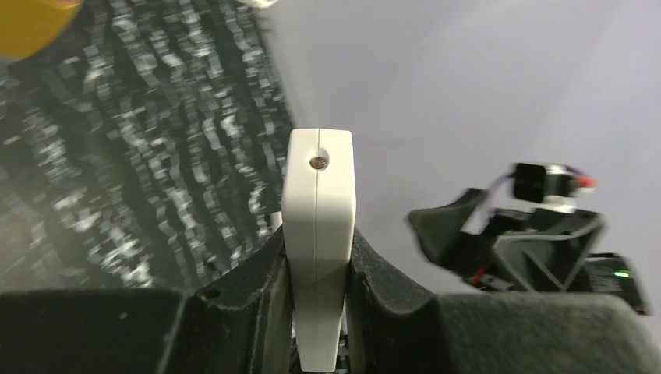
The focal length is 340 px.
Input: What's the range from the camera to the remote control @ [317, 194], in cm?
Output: 8.7
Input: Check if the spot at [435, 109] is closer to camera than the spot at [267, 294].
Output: No.
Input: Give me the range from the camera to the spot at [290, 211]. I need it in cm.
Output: 8.7
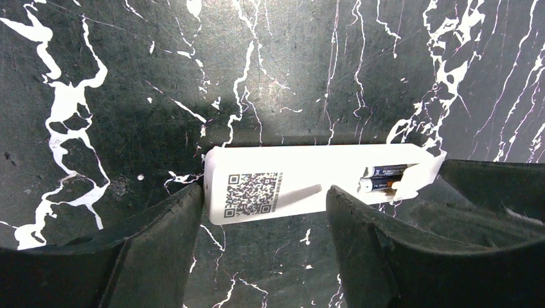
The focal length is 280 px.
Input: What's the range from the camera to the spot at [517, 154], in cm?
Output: 26.8
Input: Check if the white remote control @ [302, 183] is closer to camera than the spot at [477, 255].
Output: No.
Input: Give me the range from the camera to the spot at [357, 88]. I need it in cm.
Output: 15.9
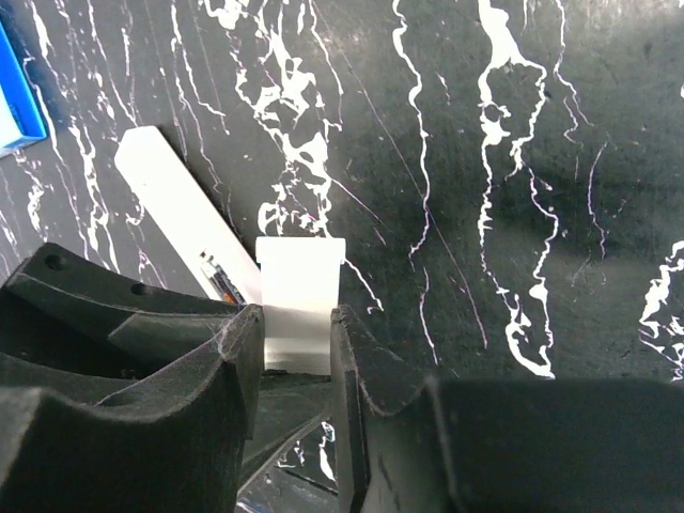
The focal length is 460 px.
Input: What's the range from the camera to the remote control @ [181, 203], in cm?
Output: 27.7
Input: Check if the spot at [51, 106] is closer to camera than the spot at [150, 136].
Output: No.
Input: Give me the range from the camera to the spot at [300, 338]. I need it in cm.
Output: 15.4
